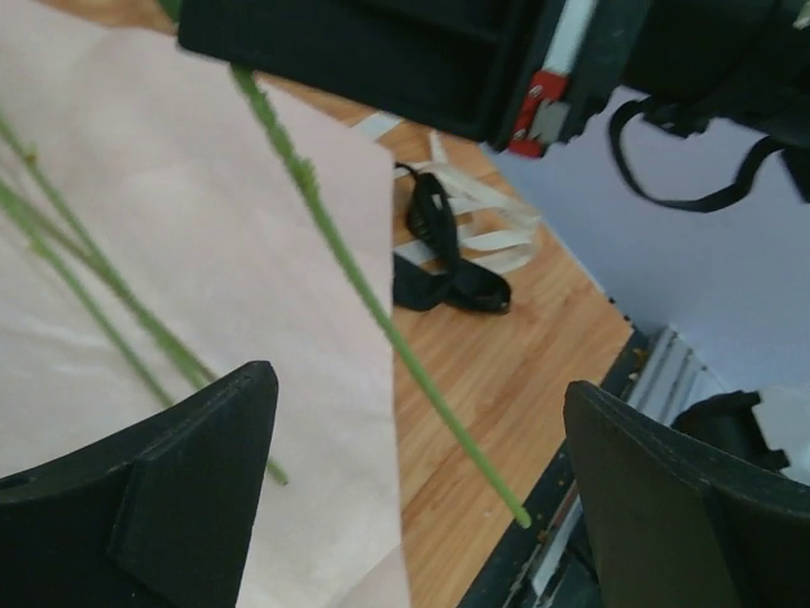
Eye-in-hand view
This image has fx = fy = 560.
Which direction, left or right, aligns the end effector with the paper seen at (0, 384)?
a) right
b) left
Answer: b
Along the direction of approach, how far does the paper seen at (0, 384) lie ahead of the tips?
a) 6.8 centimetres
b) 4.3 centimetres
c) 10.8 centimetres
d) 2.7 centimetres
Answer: a
